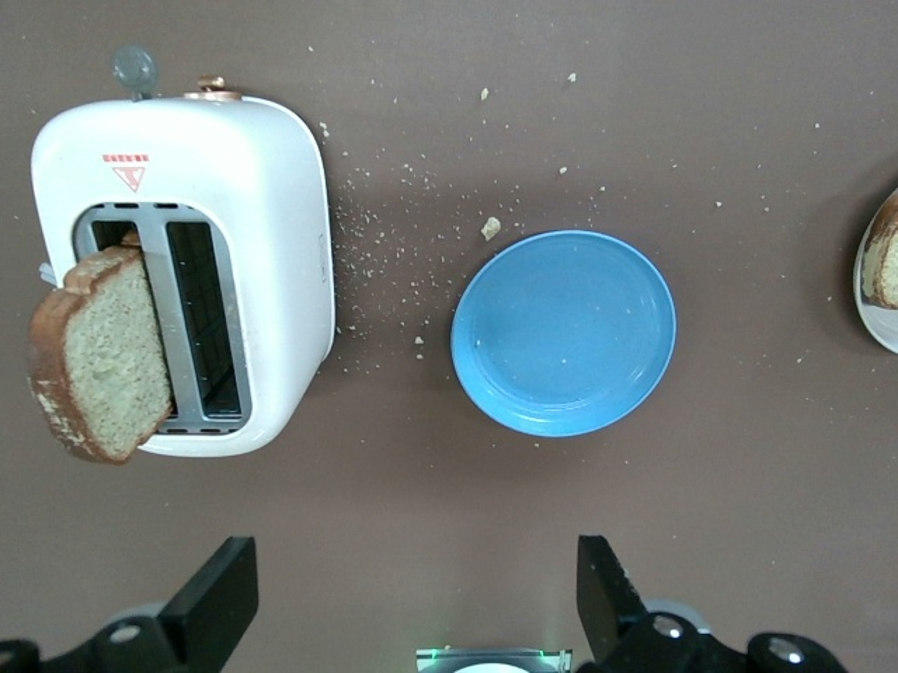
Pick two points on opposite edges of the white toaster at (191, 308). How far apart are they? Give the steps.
Real size ~ 21.9 cm
Endpoints: (169, 98), (208, 456)
Size in the image = sqrt((208 - 169)**2 + (456 - 98)**2) = 360 px
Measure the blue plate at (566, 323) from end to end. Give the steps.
Real size ~ 19.6 cm
Endpoints: (457, 369), (671, 297)
Size in the image = sqrt((671 - 457)**2 + (369 - 297)**2) = 226 px
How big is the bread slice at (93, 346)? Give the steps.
Real size ~ 10.8 cm
Endpoints: (77, 265), (116, 463)
Size in the image = sqrt((116 - 77)**2 + (463 - 265)**2) = 202 px
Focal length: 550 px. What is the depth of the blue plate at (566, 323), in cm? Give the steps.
Depth = focal length * real size / size in the image = 550 * 19.6 / 226 = 47.7 cm
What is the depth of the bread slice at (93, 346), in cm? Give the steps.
Depth = focal length * real size / size in the image = 550 * 10.8 / 202 = 29.4 cm
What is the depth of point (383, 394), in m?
0.53
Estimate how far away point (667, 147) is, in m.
0.44
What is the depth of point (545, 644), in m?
0.67
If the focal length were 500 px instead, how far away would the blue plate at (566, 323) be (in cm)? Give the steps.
Depth = focal length * real size / size in the image = 500 * 19.6 / 226 = 43.4 cm
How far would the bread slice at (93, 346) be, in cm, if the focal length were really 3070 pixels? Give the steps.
Depth = focal length * real size / size in the image = 3070 * 10.8 / 202 = 164.1 cm
